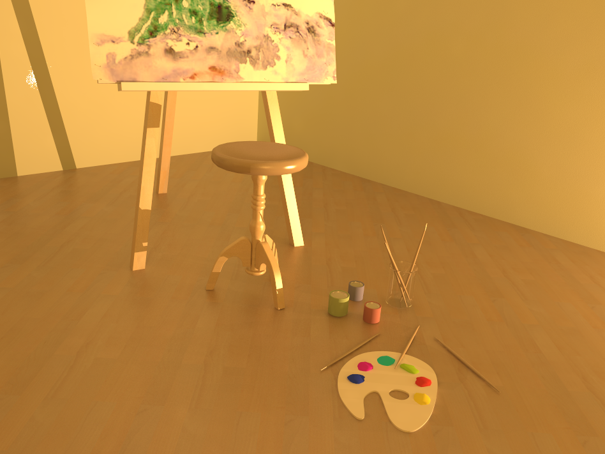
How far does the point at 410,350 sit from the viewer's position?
6.14ft

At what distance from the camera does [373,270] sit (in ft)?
8.04

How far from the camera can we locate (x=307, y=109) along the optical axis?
13.6ft

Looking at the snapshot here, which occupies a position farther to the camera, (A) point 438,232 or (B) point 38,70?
(B) point 38,70

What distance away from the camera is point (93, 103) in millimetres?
3599

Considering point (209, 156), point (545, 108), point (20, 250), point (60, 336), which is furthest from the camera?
point (209, 156)

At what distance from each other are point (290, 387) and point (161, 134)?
1.86 meters

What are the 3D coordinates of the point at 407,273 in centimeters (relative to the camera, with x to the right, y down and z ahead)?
(38, 17, 207)

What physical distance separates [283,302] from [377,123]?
6.48ft

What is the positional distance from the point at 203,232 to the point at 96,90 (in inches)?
58.8

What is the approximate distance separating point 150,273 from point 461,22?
86.0 inches

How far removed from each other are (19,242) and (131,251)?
1.86ft

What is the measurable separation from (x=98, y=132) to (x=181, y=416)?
2.66 metres

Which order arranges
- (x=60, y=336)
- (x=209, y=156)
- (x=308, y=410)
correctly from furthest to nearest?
(x=209, y=156) > (x=60, y=336) > (x=308, y=410)

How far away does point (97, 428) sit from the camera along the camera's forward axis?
1.43m

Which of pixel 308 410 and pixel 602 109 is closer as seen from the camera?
pixel 308 410

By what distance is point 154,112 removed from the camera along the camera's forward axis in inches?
87.8

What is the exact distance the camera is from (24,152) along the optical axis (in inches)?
134

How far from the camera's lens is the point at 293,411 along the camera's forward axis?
154 centimetres

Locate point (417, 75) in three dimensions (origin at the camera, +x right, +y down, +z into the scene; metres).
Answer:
(0.69, -0.92, 3.42)

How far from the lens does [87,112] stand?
3.59m

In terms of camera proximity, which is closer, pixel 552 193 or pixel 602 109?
pixel 602 109

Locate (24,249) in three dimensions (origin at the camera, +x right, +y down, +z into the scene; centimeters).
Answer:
(-119, 10, 241)
